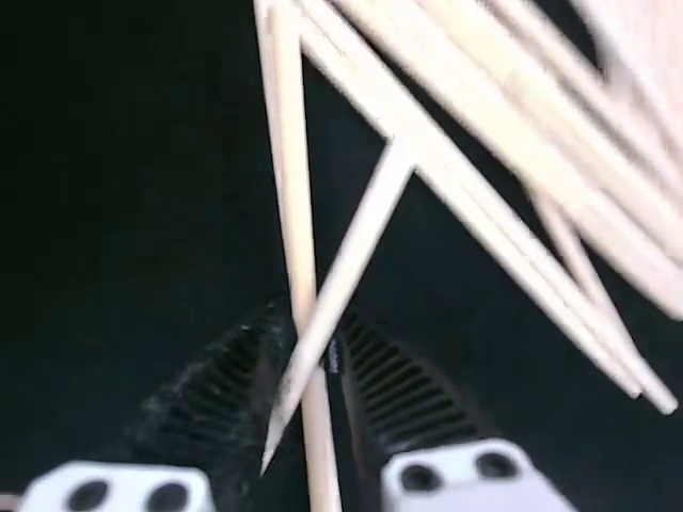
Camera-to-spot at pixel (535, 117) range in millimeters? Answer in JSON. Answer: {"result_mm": 133}
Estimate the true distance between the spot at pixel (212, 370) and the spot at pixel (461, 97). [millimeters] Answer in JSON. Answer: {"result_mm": 92}
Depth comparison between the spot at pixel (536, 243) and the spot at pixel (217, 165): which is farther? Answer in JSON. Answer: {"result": "spot at pixel (536, 243)"}
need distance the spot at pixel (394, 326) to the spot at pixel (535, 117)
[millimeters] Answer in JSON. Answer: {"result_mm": 70}
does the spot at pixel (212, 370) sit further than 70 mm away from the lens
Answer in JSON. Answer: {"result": true}
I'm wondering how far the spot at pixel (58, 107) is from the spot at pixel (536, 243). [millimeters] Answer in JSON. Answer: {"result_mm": 128}
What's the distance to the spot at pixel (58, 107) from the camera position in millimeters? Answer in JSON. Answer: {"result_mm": 107}
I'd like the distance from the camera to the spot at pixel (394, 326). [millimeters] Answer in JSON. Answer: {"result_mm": 141}
